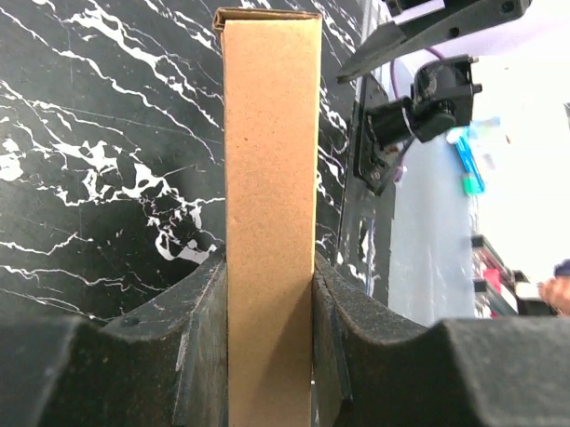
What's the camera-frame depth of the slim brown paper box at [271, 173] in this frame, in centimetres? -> The distance between the lens and the slim brown paper box at [271, 173] is 11.2 centimetres.
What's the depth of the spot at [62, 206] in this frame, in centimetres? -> The distance between the lens and the spot at [62, 206] is 21.9 centimetres.
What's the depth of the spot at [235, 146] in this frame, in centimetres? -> The distance between the lens and the spot at [235, 146] is 11.2 centimetres.
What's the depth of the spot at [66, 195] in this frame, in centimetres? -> The distance between the lens and the spot at [66, 195] is 22.1 centimetres.
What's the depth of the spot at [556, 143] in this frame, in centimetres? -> The distance between the lens and the spot at [556, 143] is 232.8 centimetres.
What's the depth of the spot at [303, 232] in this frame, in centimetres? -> The distance between the lens and the spot at [303, 232] is 11.6 centimetres.
